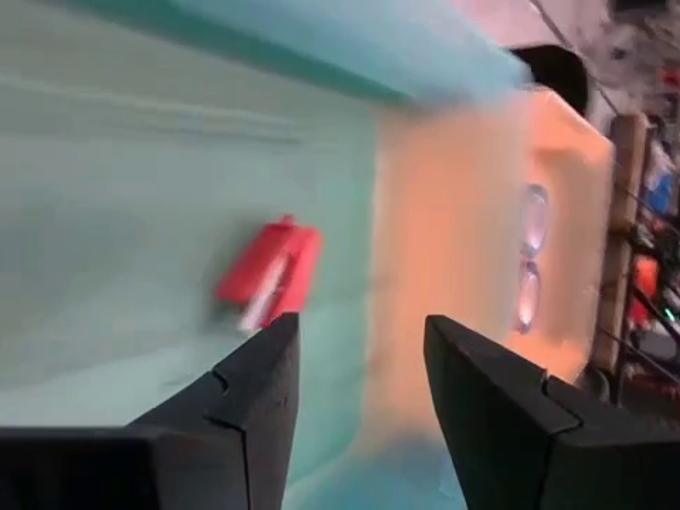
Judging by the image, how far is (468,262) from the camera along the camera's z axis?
0.715 ft

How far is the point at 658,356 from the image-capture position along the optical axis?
1839mm

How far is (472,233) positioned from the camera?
21.6 cm

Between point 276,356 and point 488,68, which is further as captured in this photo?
point 488,68

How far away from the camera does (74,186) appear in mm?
112

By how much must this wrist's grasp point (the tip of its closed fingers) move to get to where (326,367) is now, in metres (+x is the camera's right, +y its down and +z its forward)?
(-0.011, 0.032, 0.101)

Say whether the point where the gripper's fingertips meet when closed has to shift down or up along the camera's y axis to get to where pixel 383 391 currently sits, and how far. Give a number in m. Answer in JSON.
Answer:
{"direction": "down", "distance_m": 0.056}

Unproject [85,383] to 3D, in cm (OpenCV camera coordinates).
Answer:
(-6.9, 3.5, 12.0)

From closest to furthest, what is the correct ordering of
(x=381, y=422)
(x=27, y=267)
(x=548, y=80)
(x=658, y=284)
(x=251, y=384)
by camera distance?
(x=251, y=384) < (x=27, y=267) < (x=381, y=422) < (x=548, y=80) < (x=658, y=284)

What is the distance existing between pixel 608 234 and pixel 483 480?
61.75 inches

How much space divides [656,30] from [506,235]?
5.144 meters

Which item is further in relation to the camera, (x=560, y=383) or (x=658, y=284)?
(x=658, y=284)

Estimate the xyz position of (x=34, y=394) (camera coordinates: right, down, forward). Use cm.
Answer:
(-7.6, 3.5, 10.9)

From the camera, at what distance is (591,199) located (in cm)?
41.1

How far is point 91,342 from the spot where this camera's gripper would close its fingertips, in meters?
0.073

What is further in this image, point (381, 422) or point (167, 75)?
point (381, 422)

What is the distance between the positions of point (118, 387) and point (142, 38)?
0.317ft

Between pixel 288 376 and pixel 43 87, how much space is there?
0.088m

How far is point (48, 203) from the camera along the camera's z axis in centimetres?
10.8

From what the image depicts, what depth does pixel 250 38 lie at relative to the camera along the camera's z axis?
0.469 feet

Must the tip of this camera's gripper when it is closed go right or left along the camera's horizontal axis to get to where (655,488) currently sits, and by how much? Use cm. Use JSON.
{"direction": "right", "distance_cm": 2.3}

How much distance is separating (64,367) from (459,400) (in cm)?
9.8

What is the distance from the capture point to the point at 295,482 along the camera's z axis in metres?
0.200

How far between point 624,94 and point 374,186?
473.9cm

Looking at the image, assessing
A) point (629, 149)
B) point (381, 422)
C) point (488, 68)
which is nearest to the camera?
point (488, 68)

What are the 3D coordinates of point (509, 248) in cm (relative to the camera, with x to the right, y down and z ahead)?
(7.5, -0.3, 20.6)

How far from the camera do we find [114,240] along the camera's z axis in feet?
0.401
